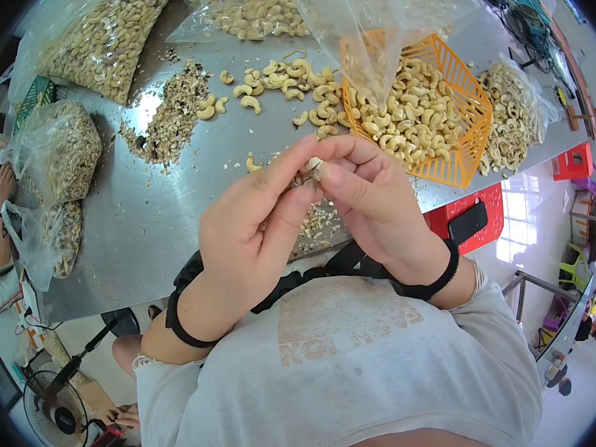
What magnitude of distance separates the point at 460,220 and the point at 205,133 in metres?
0.64

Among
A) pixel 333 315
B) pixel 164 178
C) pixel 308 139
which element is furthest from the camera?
pixel 164 178

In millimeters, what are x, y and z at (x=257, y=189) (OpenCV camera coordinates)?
(-22, -18, 120)

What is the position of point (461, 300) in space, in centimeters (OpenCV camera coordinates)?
(19.0, 8.9, 20.5)

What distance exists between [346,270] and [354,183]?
0.596ft

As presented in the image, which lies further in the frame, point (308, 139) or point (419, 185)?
point (419, 185)

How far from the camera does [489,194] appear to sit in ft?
1.78

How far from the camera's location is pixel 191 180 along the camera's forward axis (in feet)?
0.95

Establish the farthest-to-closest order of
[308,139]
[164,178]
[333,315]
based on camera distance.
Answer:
[164,178]
[333,315]
[308,139]

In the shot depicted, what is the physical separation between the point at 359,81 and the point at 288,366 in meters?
0.34

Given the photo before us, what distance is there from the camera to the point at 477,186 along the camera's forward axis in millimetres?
307

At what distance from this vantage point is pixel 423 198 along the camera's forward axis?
305mm

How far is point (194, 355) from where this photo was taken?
0.20m

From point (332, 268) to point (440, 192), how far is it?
0.678 feet

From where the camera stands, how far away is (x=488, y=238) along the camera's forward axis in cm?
56.3

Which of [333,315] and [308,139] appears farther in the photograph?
[333,315]

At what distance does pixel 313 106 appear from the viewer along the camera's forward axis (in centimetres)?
28.3

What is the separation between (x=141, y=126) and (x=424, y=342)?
439 millimetres

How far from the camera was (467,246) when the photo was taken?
1.836 feet

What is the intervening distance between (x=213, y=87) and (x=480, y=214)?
745mm

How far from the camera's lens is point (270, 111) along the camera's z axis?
0.28 metres

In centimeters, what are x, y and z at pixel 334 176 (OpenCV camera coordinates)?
(2.0, -2.6, 12.4)

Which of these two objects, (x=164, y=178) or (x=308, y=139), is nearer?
(x=308, y=139)
